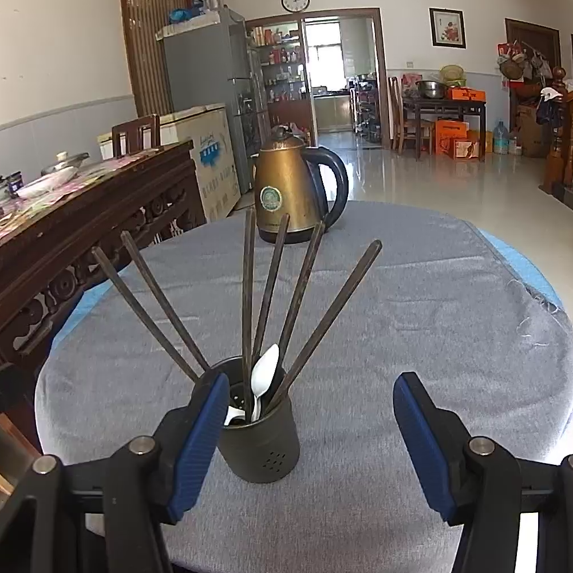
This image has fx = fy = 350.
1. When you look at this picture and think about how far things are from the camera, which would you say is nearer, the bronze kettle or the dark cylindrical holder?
dark cylindrical holder
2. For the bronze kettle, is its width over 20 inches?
no
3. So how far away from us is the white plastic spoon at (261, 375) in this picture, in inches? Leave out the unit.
10.6
